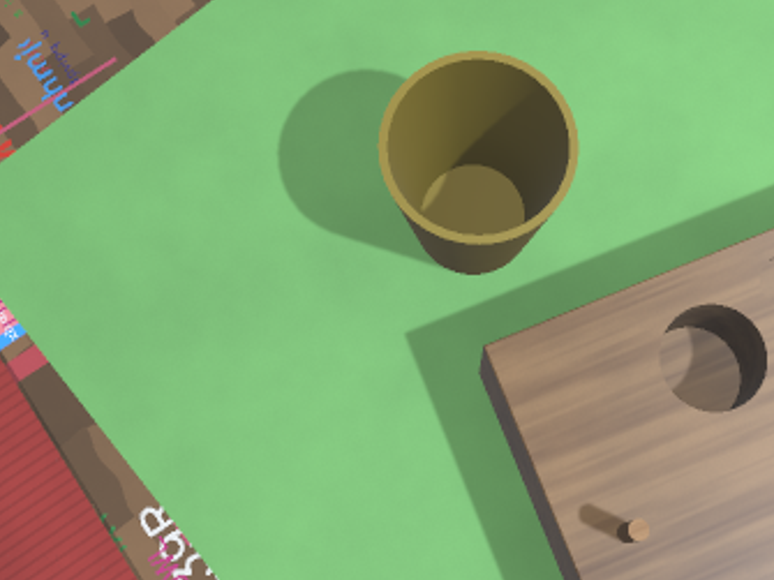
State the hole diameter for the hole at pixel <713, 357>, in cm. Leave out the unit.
3.7
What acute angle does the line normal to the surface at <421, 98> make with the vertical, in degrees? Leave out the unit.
84
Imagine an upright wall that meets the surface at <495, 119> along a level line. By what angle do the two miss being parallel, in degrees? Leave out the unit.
5
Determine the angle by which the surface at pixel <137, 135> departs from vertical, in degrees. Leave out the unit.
90
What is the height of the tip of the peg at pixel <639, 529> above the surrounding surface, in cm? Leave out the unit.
3.4
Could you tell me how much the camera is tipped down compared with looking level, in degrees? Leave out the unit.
80
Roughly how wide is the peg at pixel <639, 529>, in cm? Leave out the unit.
0.7
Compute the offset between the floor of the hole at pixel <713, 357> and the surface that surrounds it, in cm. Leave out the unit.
5.2
